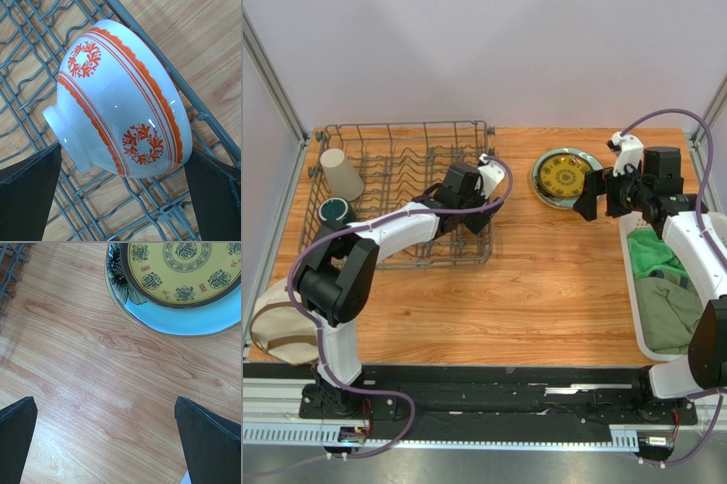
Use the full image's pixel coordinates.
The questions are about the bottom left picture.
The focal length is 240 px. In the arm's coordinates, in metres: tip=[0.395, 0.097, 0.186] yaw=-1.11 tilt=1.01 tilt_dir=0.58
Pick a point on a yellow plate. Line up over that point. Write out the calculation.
Yellow plate: pixel (188, 268)
Where the gripper would land: (130, 403)
Error right in the picture ≈ 0.074 m
Error up in the picture ≈ 0.158 m
Picture right, in the arm's axes = (cos(yaw), sin(yaw)) = (cos(-1.11), sin(-1.11)) = (0.445, -0.896)
Picture up, in the arm's axes = (-sin(yaw), cos(yaw)) = (0.896, 0.445)
Move = error right * picture right + error up * picture up = 0.074 * (0.445, -0.896) + 0.158 * (0.896, 0.445) = (0.174, 0.004) m
Target = tip + move = (0.395, 0.097) + (0.174, 0.004) = (0.569, 0.101) m
Distance to move = sqrt(0.174^2 + 0.004^2) = 0.174 m
Lined up already (within 0.02 m)? 0.174 >= 0.02, so no
